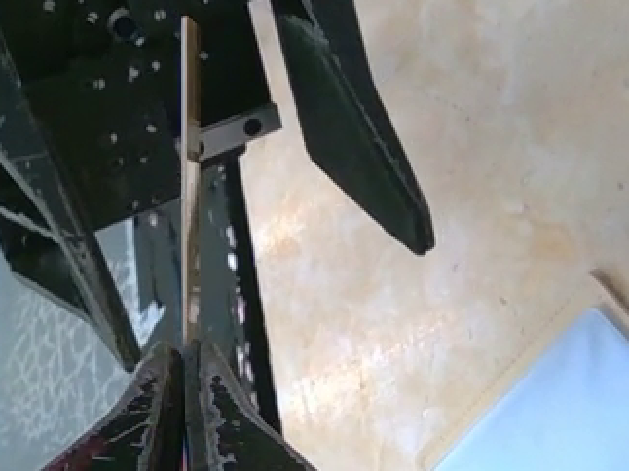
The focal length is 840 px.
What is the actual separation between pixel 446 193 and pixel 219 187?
0.20 meters

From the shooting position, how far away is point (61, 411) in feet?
2.15

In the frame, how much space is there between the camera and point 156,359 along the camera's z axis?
0.424ft

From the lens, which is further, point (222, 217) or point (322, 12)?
point (222, 217)

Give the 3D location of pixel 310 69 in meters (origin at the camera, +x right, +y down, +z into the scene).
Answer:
(-0.002, -0.045, 0.230)

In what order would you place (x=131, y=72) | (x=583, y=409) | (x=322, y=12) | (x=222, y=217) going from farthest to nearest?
(x=222, y=217) > (x=583, y=409) > (x=131, y=72) > (x=322, y=12)

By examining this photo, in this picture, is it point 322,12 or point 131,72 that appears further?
point 131,72

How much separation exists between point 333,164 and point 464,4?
0.17 metres

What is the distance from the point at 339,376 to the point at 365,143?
207 millimetres

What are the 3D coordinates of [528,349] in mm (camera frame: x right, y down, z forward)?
(74, 40, 309)

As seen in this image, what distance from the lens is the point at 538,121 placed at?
331 mm

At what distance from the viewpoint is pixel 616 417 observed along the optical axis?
0.27m

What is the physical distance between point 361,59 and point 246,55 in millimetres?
52

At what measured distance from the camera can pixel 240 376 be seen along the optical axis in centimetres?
46.4

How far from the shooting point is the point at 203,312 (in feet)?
1.67

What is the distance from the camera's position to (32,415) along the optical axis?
710 mm

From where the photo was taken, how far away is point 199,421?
4.08 inches
